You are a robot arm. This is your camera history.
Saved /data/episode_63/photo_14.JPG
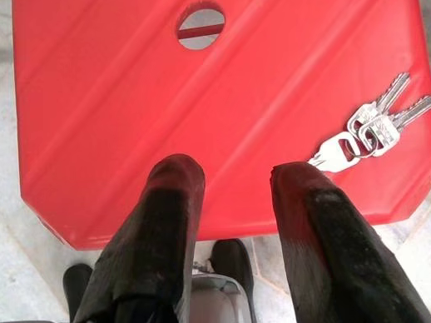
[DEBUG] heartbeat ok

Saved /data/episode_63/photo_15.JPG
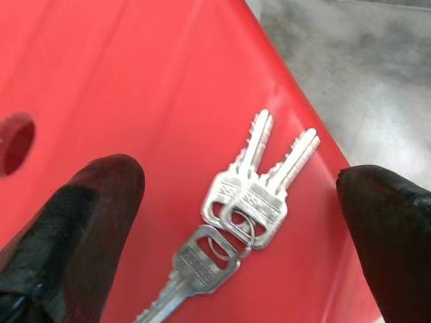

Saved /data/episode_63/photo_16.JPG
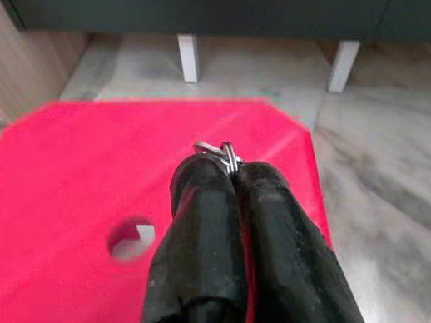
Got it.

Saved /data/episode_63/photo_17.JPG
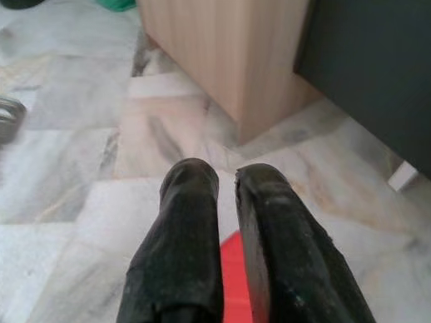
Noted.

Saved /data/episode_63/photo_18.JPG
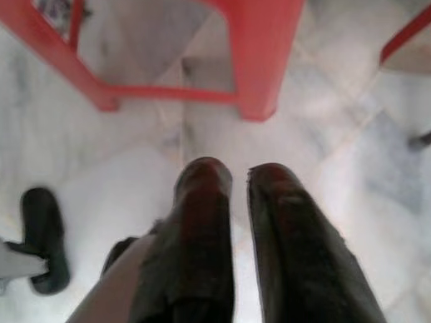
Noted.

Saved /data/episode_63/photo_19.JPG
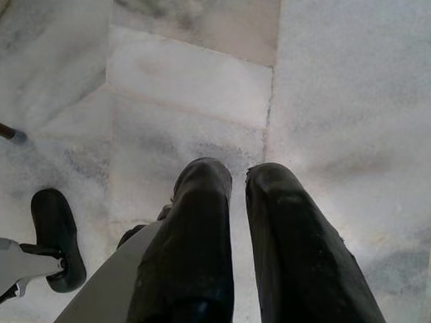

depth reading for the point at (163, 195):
63.6 centimetres
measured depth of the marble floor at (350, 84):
62.0 centimetres
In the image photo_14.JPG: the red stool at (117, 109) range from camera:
20.8 centimetres
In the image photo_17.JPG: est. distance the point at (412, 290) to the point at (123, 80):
106.7 centimetres
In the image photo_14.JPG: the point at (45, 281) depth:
67.4 centimetres
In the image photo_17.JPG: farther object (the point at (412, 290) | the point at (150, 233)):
the point at (412, 290)
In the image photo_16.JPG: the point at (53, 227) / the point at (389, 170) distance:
74.7 centimetres
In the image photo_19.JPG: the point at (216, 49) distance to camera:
62.2 centimetres
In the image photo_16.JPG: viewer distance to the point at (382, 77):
93.8 centimetres
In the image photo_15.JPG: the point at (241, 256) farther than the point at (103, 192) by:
3.2 centimetres
